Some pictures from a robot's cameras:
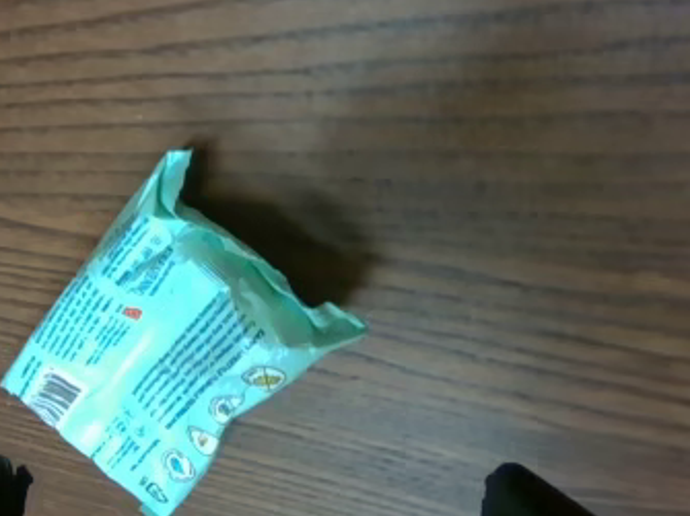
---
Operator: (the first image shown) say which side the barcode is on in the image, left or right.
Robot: Left
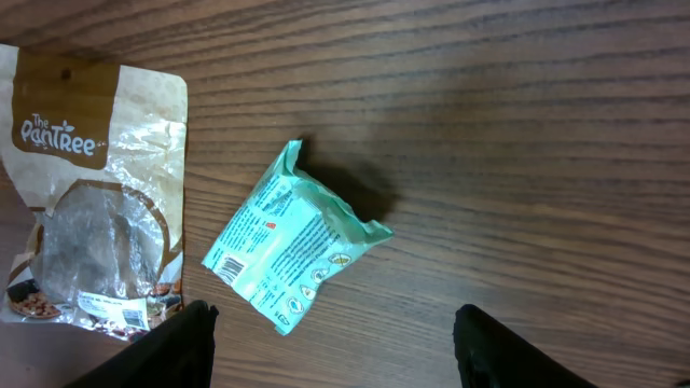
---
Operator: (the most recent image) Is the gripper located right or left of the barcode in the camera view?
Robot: Right
